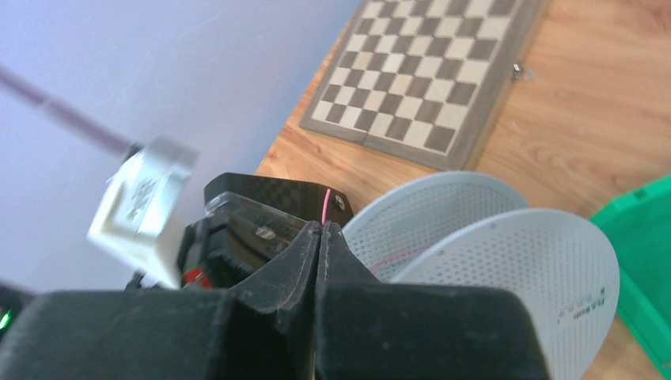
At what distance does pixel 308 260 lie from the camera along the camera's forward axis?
0.313 ft

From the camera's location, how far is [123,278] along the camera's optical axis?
1.978 feet

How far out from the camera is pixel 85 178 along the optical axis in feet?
1.633

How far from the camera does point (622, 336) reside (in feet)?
0.917

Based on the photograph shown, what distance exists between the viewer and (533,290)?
18.8 centimetres

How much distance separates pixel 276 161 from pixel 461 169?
0.333 metres

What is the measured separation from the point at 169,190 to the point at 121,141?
0.431m

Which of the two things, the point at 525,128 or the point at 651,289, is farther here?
the point at 525,128

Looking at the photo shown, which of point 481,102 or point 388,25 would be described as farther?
point 388,25

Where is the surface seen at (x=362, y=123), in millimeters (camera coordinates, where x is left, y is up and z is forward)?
(-43, 91, 484)

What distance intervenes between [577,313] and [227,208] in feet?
0.931

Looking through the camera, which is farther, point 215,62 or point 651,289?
point 215,62

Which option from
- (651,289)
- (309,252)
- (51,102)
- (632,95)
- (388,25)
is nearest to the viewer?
(309,252)

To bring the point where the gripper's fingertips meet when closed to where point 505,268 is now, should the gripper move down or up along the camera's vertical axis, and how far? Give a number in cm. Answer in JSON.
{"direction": "down", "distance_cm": 2.4}

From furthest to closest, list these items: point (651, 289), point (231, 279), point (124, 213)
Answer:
1. point (651, 289)
2. point (231, 279)
3. point (124, 213)

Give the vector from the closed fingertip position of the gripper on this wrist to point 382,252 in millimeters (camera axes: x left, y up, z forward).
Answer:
(-39, -25, 76)

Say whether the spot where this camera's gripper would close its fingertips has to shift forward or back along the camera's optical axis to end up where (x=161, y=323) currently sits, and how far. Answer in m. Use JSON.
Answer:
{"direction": "back", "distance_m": 0.118}

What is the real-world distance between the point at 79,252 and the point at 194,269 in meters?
0.501

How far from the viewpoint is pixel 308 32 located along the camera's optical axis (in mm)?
618

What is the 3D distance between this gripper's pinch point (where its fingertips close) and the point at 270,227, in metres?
0.222

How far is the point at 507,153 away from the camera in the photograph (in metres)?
0.380

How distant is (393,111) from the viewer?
0.459 metres

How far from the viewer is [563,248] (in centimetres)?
18.3

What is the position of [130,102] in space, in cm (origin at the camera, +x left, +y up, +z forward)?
(29.5, 12.5, 49.1)

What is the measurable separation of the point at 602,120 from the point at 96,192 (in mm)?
660

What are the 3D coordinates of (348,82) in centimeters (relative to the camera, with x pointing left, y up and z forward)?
(-2.6, 16.4, 52.8)

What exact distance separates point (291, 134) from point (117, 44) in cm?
28.3
